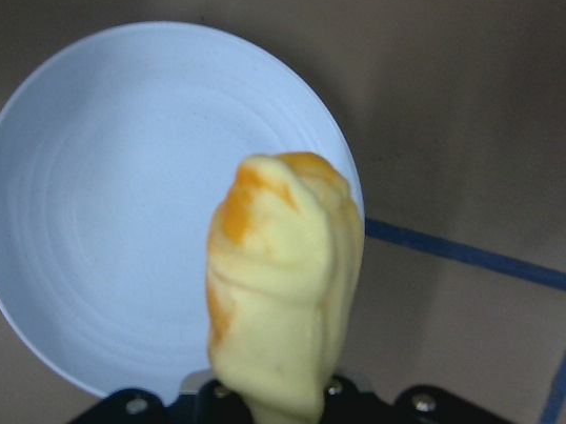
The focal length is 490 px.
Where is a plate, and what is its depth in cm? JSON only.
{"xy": [114, 153], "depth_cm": 27.1}
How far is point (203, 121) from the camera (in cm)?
26.6
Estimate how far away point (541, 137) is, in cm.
26.5
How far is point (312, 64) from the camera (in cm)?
26.5
